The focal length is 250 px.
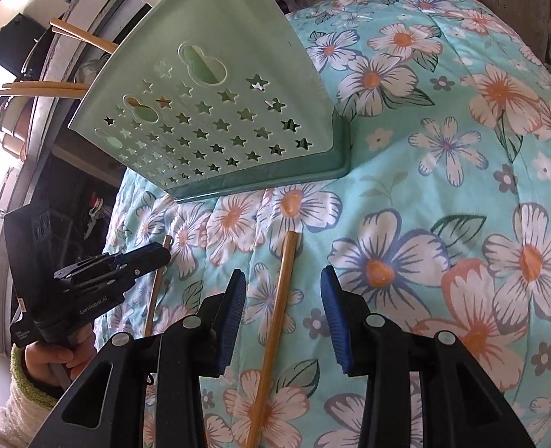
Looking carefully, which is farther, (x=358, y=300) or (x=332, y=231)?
(x=332, y=231)

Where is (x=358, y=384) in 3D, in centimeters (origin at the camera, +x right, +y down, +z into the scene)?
(4.5, 8.8, 10.8)

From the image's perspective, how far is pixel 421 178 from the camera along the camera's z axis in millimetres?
120

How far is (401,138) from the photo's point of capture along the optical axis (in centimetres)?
13.2

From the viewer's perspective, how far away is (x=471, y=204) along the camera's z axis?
10.1 cm

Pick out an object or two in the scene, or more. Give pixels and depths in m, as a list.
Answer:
- holder [220,83]: 0.106 m
- chopstick [278,307]: 0.145 m

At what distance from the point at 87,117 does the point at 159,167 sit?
0.081 m

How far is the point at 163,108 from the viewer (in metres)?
0.126

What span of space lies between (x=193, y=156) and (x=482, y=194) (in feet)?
0.628

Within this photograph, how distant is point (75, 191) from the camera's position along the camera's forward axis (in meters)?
1.133

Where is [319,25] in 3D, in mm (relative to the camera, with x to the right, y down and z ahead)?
(52, -241, 225)

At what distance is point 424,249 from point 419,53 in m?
0.160

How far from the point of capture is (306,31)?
231mm

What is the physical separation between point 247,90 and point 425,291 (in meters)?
0.136

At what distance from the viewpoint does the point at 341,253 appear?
0.137 metres

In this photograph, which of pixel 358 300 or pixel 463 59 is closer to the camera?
pixel 358 300

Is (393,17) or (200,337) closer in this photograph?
(200,337)

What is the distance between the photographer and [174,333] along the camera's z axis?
7.4 cm
